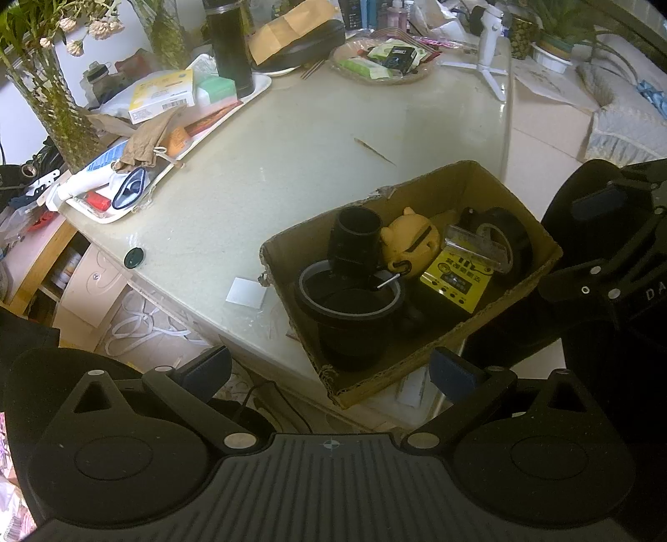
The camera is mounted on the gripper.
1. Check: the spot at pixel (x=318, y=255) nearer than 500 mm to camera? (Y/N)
Y
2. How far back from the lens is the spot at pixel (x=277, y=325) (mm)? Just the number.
287
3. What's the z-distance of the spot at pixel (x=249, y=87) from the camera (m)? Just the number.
0.505
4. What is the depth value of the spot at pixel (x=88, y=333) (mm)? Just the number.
666
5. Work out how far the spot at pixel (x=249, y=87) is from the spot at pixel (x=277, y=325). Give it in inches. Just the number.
18.9
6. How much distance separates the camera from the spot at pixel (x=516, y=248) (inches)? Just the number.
9.2
